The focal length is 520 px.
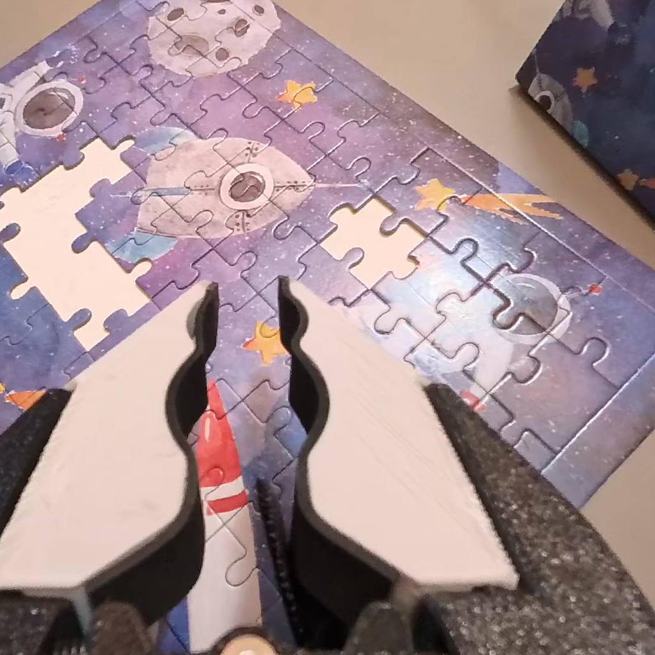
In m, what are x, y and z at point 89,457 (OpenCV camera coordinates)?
(-0.038, 0.020, 0.075)

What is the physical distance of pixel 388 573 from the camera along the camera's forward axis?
0.07 meters

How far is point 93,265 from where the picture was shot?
0.646 ft

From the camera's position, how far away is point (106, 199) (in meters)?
0.21

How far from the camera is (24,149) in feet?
0.71

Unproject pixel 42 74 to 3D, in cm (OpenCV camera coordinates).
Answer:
(-13.9, -12.1, 23.2)

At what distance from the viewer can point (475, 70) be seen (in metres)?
0.24

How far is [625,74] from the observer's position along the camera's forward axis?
20.0cm

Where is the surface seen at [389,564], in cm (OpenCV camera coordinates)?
(0.7, 3.0, 6.6)

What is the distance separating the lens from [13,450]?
0.07m

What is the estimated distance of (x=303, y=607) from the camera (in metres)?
0.16

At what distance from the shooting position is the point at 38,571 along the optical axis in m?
0.06
